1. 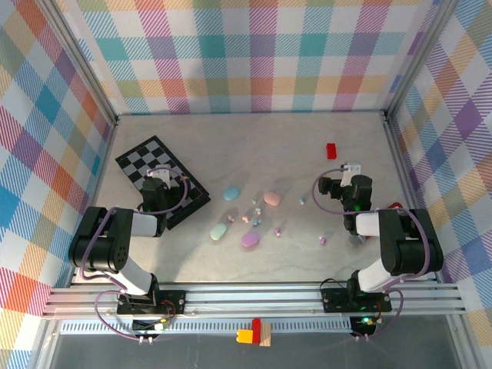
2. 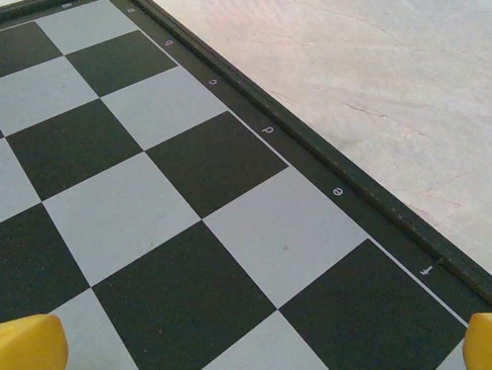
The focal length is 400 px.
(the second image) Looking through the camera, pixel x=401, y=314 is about 11 cm away.
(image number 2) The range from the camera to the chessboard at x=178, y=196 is 14 cm.
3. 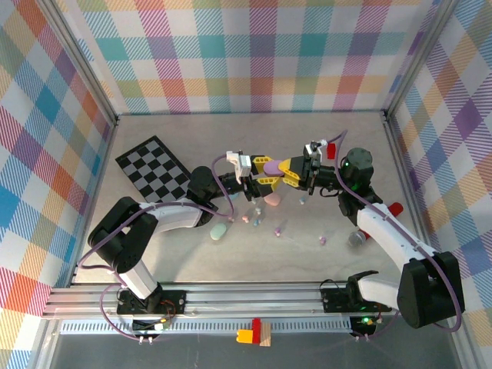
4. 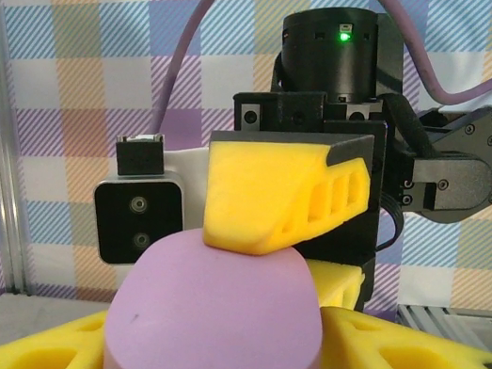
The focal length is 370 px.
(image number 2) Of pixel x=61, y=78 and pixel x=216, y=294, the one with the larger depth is pixel x=61, y=78.
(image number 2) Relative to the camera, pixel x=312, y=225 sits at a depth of 13 cm.
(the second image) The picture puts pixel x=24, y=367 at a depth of 8 cm.
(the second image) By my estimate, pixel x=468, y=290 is 12 cm from the camera.
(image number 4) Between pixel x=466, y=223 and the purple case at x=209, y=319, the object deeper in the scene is pixel x=466, y=223.
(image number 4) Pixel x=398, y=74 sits 23 cm from the camera.
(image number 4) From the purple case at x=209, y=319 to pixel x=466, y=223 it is 68 cm.
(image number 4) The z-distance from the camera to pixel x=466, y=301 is 66 cm.
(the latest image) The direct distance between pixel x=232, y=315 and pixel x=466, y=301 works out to 73 cm.
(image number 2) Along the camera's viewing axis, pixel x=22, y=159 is 15 cm out.
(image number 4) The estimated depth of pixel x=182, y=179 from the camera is 18 cm.
